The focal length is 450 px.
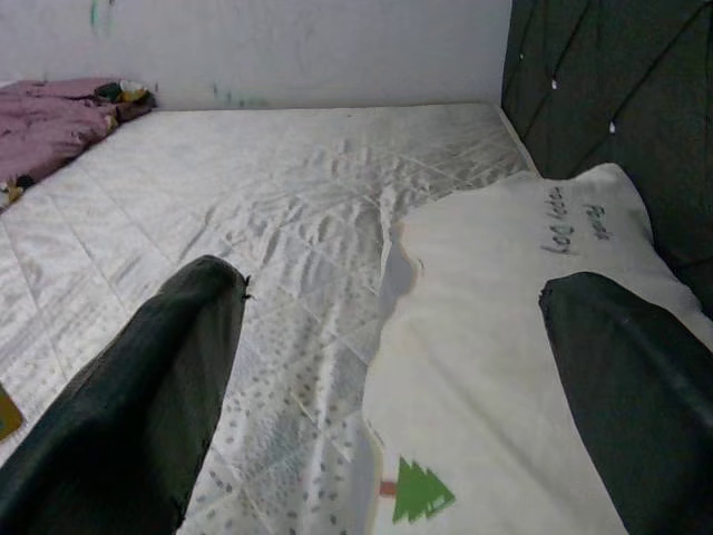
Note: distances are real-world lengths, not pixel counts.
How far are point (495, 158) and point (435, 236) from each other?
22.40 inches

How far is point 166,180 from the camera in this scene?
1.01 meters

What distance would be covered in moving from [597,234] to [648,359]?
43.5 cm

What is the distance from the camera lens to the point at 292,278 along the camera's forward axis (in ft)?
2.31

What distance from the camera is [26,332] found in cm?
63.3

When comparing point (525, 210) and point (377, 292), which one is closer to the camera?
point (525, 210)

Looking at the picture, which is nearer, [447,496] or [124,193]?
[447,496]

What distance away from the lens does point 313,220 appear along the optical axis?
0.84 m

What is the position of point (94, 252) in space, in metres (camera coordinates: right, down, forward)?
(-0.452, -0.020, 0.791)

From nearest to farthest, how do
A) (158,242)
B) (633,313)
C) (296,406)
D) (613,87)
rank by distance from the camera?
(633,313) → (296,406) → (613,87) → (158,242)

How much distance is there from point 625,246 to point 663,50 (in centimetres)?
24.8

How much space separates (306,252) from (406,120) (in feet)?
2.06

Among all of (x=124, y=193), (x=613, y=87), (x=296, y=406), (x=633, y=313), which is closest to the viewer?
(x=633, y=313)

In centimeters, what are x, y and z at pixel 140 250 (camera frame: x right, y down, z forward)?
(-37.0, -2.3, 78.9)

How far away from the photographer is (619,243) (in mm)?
447

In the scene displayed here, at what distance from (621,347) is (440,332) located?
1.030 ft

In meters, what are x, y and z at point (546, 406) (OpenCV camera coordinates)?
(0.127, 0.095, 0.303)

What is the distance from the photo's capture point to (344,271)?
0.71 m

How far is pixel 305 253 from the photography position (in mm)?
756

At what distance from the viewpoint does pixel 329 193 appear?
36.27 inches

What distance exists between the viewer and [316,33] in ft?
4.14

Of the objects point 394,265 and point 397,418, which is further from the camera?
point 394,265

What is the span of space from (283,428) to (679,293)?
40.1 centimetres
